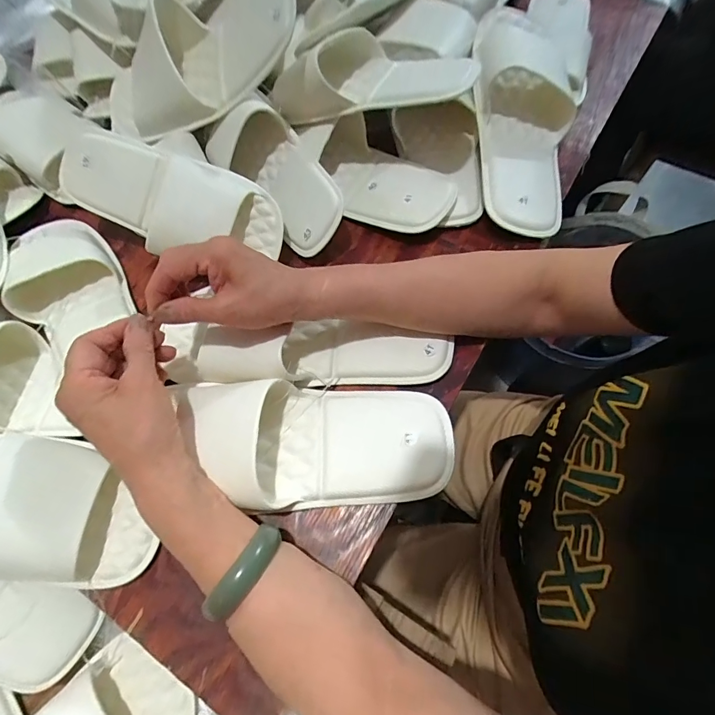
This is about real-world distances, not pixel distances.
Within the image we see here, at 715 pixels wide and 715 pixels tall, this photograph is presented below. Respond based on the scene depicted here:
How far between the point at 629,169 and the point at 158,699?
3.404 feet

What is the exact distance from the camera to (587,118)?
1.712 ft

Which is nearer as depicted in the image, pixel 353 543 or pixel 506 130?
pixel 353 543

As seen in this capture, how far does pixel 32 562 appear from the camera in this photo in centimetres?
27.6

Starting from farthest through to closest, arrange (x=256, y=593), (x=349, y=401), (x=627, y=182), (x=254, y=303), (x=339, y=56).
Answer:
1. (x=627, y=182)
2. (x=339, y=56)
3. (x=349, y=401)
4. (x=254, y=303)
5. (x=256, y=593)

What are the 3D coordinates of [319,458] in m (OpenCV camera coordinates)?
(-0.031, 0.083, 0.341)

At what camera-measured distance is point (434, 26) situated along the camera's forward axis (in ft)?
1.791

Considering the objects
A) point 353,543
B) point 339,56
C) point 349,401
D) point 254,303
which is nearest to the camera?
point 254,303

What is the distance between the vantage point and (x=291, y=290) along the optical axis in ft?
1.023

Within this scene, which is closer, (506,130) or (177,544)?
(177,544)

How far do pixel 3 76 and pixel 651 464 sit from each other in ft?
2.873

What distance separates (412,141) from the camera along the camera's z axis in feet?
1.552

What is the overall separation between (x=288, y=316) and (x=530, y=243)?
0.274m

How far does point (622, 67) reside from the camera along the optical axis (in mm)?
586

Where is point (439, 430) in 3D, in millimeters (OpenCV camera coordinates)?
(67, 60, 338)

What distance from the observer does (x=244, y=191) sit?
1.299 ft

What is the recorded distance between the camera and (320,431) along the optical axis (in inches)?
13.81

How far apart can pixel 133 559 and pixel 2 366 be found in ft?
0.733

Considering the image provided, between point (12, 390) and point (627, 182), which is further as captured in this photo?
point (627, 182)

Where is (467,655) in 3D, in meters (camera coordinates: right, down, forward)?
(0.112, 0.303, 0.420)

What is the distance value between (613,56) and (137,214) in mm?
681

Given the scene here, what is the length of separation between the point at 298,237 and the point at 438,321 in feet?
0.559

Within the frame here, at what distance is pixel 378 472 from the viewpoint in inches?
13.10
